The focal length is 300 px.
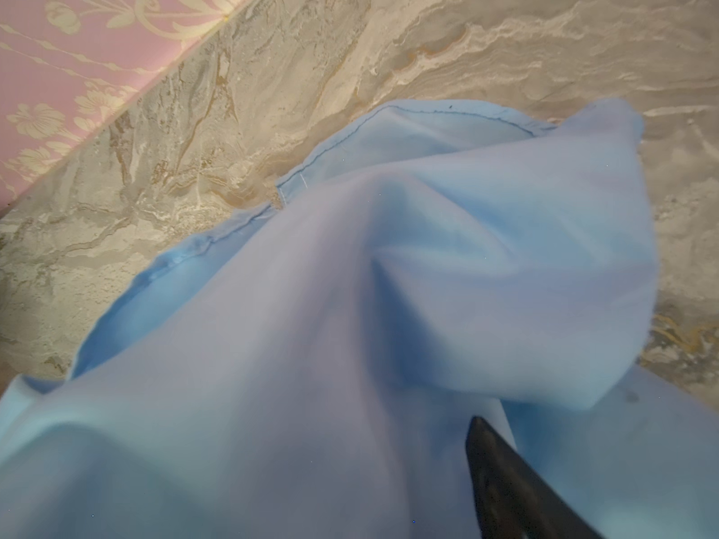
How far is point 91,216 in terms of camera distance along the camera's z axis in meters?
0.30

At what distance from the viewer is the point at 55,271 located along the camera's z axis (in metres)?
0.30

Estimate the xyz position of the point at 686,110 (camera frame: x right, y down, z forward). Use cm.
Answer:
(16.1, -7.4, 15.4)

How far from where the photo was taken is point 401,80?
20.5 centimetres

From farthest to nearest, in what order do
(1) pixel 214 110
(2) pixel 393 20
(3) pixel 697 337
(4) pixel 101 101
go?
(4) pixel 101 101
(1) pixel 214 110
(2) pixel 393 20
(3) pixel 697 337

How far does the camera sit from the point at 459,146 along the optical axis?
184mm

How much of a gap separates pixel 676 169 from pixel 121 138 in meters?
0.43

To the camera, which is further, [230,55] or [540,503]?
[230,55]

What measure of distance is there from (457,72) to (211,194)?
203 mm

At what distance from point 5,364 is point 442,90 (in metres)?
0.49

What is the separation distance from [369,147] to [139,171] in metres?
0.23

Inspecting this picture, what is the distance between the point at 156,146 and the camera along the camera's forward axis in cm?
27.8

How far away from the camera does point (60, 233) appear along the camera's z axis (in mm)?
310

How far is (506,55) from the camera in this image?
0.18 metres

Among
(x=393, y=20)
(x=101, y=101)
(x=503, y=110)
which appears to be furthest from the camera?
(x=101, y=101)

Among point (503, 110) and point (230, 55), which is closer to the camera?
point (503, 110)

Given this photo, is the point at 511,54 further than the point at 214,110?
No

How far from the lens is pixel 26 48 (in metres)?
0.25

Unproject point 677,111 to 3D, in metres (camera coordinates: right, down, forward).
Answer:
(0.158, -0.074, 0.155)

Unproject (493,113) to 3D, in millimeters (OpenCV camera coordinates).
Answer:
(80, -88, 183)

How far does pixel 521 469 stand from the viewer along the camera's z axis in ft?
0.24

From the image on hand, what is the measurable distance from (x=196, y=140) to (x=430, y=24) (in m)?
0.21

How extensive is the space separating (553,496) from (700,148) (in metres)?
0.18
